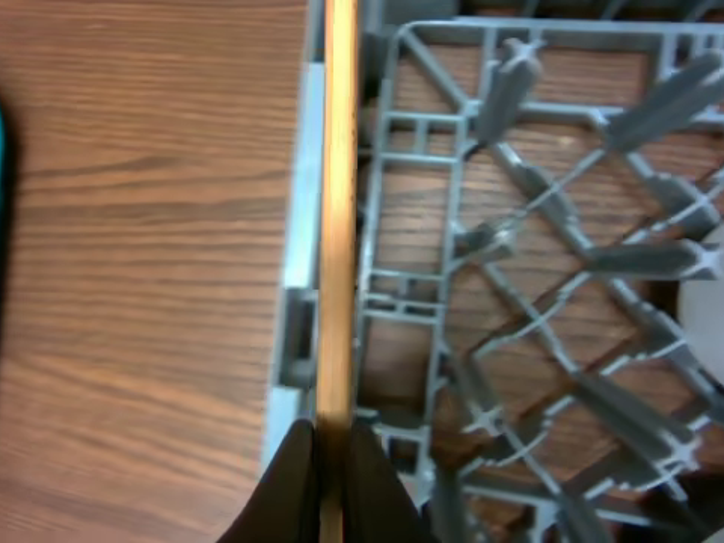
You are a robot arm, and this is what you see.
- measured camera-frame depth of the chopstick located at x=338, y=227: 9.6cm
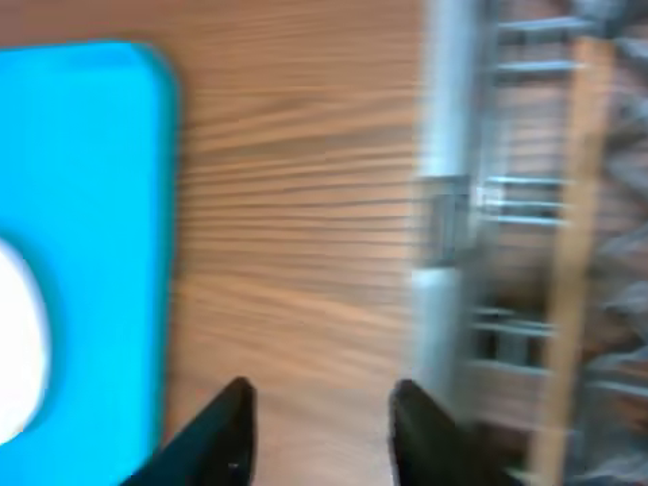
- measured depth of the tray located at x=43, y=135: 36.2cm
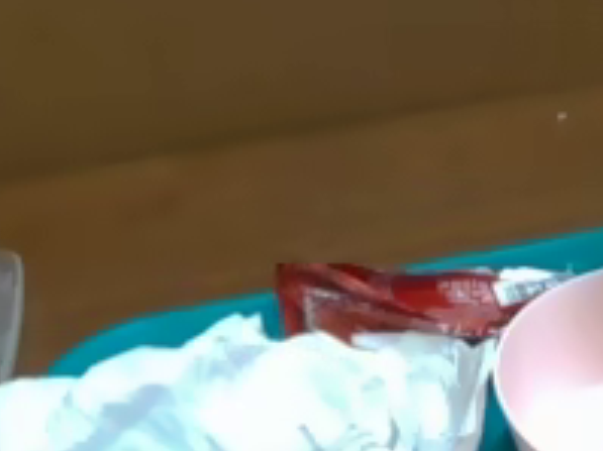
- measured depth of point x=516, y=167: 52.8cm
